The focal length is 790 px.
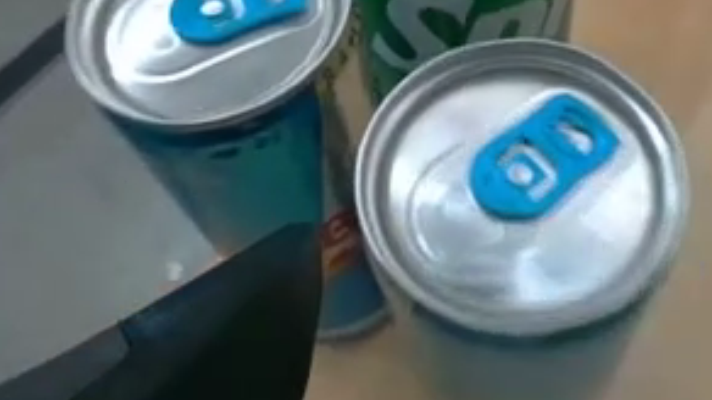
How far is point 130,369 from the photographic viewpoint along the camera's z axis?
0.07 meters

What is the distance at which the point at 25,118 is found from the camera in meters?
1.54

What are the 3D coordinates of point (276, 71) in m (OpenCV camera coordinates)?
(-0.013, -0.022, 0.138)

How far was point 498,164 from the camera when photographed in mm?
121

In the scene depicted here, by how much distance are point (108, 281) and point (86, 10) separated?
1284 millimetres

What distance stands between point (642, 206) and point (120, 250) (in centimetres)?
134.9

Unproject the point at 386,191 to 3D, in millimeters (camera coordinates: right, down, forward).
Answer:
(5, -1, 122)

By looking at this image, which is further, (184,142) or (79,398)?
(184,142)

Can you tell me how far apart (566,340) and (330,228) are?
7.3 cm

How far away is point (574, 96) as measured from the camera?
125mm

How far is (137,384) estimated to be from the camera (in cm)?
6.7

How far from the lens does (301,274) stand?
0.10 metres

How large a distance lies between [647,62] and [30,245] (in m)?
1.32

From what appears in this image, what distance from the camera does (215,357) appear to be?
7.7 centimetres

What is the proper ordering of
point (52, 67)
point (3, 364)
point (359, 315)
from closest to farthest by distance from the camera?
point (359, 315) → point (3, 364) → point (52, 67)

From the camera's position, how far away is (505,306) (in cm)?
11.2

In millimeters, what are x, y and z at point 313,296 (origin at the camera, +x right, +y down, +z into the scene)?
(-5, 12, 105)

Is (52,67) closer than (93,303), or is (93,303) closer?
(93,303)

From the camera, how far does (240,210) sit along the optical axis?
0.16 m

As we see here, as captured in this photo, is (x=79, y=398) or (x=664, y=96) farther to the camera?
(x=664, y=96)

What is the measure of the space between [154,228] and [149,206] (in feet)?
0.15

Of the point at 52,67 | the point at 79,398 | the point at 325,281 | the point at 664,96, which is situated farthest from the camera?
the point at 52,67

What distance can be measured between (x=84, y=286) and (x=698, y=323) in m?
1.26
